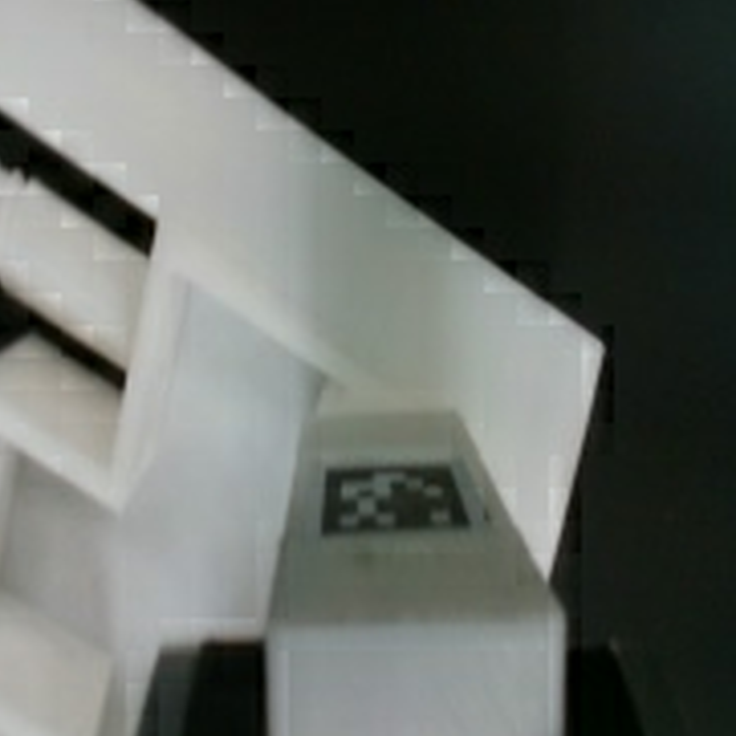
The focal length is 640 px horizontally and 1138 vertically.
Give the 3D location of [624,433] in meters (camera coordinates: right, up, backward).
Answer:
(0.065, -0.009, -0.164)

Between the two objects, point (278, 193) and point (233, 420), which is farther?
point (233, 420)

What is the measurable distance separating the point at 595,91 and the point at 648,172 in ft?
0.057

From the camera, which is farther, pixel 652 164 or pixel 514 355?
pixel 652 164

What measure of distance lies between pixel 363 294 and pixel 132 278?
52mm

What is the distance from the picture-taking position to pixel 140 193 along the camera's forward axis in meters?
0.127

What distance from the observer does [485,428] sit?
134 millimetres

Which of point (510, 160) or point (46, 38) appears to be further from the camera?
point (510, 160)

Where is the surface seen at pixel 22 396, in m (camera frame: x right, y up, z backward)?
(-0.074, -0.003, -0.137)

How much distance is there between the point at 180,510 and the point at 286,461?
2.7 cm

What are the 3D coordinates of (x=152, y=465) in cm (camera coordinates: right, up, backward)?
(-5.3, -1.3, -15.7)

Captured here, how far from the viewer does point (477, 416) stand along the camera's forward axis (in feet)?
0.438

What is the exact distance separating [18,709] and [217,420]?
0.054m

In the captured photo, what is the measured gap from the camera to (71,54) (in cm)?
12.3

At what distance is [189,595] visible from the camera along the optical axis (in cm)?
16.0

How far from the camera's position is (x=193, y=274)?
0.129m

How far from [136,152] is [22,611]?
7.6 cm

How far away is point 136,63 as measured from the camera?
0.123 metres

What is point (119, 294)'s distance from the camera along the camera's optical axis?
0.139m

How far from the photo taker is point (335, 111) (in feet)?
0.501

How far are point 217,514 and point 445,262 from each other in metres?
0.068
